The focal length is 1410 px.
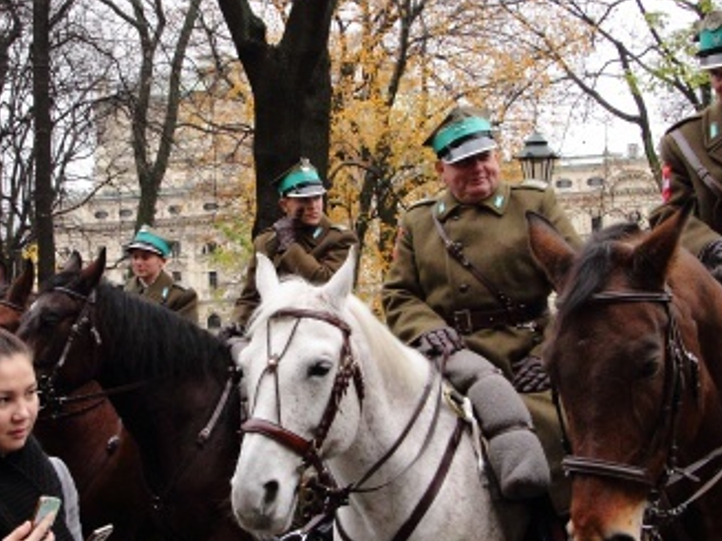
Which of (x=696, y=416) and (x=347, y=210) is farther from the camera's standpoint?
(x=347, y=210)

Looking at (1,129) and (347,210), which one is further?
(347,210)

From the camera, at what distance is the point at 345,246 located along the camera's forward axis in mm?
9265

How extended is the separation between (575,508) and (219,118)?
27.8 metres

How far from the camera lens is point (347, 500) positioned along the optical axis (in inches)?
213

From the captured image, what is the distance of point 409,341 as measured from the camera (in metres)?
6.08

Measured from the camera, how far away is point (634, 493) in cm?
393

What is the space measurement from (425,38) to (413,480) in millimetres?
23574

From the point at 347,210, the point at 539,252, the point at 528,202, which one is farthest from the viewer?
the point at 347,210

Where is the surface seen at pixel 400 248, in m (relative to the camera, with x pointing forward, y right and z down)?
(6.38, 0.18, -0.10)

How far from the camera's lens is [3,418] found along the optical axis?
3.84 meters

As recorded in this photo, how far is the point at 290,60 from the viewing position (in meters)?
11.2

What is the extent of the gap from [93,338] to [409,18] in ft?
69.7

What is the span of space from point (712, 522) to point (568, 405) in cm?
77

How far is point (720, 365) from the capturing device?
4.42 meters

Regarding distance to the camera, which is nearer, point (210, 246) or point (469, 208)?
point (469, 208)

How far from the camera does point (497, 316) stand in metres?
6.14

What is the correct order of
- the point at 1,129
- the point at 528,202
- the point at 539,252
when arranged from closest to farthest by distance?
the point at 539,252 < the point at 528,202 < the point at 1,129

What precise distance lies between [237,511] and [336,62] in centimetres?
2402

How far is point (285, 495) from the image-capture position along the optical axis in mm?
4769

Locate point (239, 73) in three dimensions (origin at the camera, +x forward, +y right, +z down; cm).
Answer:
(2889, -250, -404)

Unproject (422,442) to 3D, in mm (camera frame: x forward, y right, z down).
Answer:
(5385, 234, 656)

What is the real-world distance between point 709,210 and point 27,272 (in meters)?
4.42
